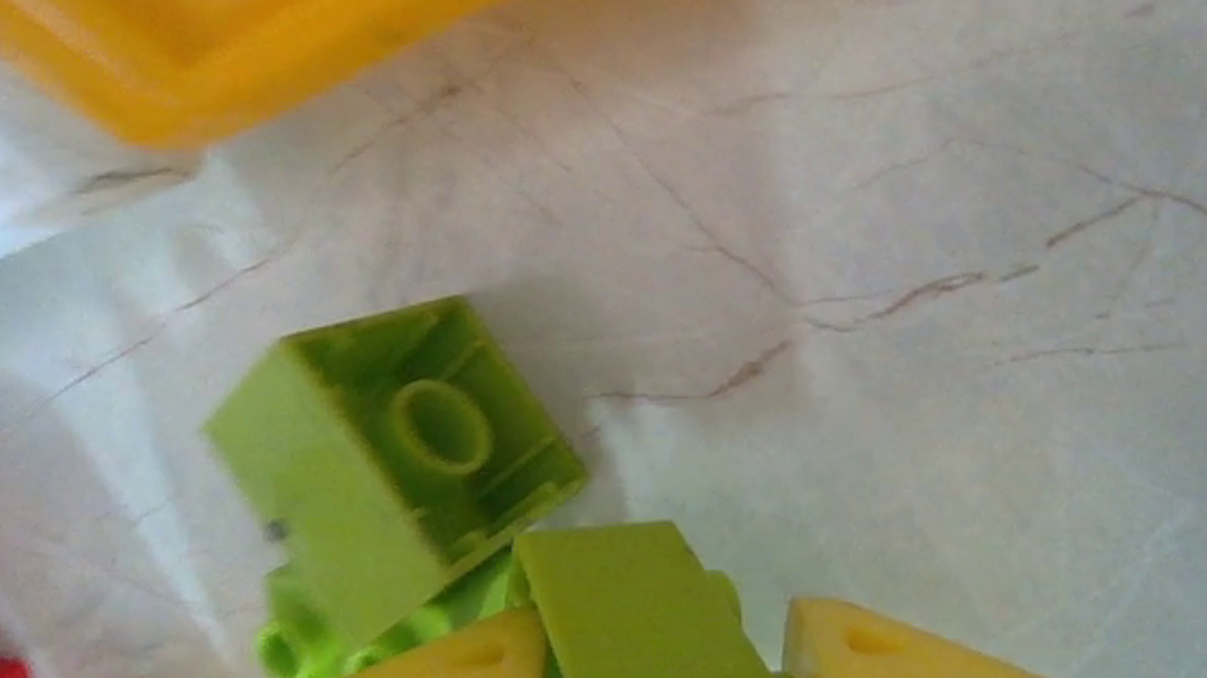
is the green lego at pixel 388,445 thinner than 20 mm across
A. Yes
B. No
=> B
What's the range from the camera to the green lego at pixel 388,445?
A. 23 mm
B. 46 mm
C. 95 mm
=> C
